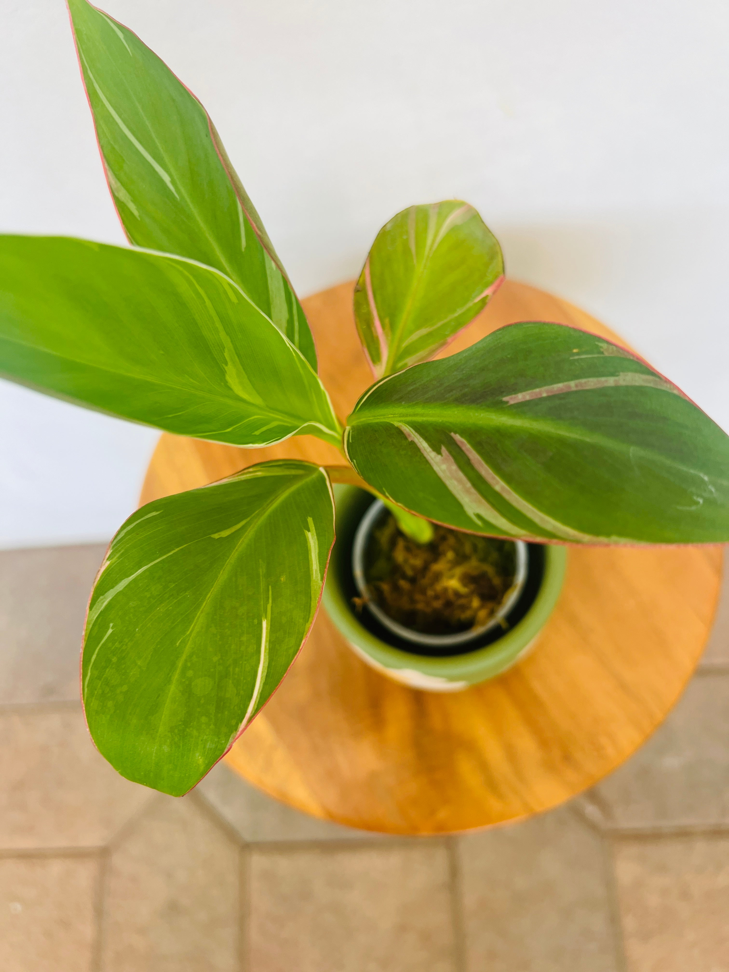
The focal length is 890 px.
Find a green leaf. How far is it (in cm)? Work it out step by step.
Location: (201, 618)
Endpoints: (117, 767), (292, 464)
Apparent size = √((292 - 117)² + (767 - 464)²) = 350 px
Real size ≈ 15.0 cm
Distance from the camera = focal length · real size / apparent size = 890 · 15.0 / 350 = 38.1 cm
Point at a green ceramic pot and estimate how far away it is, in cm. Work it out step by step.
Location: (440, 663)
Endpoints: (324, 589), (537, 638)
Apparent size = √((537 - 324)² + (638 - 589)²) = 219 px
Real size ≈ 13.3 cm
Distance from the camera = focal length · real size / apparent size = 890 · 13.3 / 219 = 54.1 cm
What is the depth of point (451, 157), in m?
0.599
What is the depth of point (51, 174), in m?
0.605
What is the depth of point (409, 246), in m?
0.482
